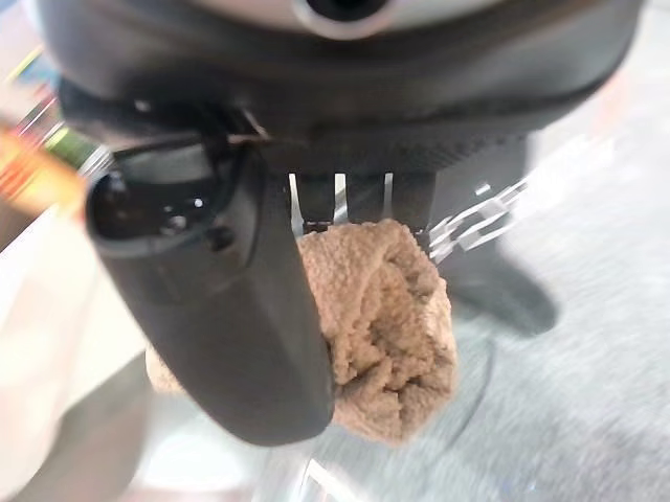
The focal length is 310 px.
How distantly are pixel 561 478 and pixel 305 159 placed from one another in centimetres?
46.4

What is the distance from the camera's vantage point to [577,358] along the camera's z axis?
1.309ft

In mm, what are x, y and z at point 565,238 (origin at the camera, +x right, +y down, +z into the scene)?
(349, -35, 483)

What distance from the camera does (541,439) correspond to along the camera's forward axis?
37.7 cm

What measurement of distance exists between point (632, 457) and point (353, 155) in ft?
1.528

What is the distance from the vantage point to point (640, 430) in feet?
1.108

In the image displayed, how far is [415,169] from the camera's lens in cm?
8.2

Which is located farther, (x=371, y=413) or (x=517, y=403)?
(x=517, y=403)

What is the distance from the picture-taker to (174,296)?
61 millimetres

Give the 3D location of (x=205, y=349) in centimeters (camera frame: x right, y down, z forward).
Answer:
(-2.9, 1.9, 7.0)

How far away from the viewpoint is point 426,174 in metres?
0.095

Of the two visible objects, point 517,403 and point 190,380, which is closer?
point 190,380

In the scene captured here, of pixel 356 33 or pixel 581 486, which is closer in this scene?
pixel 356 33

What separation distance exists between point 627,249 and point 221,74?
1.872 feet

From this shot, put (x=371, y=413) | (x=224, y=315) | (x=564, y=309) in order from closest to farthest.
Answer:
(x=224, y=315) → (x=371, y=413) → (x=564, y=309)

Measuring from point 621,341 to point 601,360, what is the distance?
0.033m

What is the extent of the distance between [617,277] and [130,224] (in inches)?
21.76

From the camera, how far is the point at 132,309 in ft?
0.206

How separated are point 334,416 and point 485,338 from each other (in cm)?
43.2

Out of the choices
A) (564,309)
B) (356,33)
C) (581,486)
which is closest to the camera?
(356,33)

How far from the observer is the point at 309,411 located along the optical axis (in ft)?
0.288

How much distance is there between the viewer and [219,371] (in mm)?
74

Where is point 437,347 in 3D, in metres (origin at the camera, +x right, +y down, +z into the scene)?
(0.032, 0.027, 0.099)
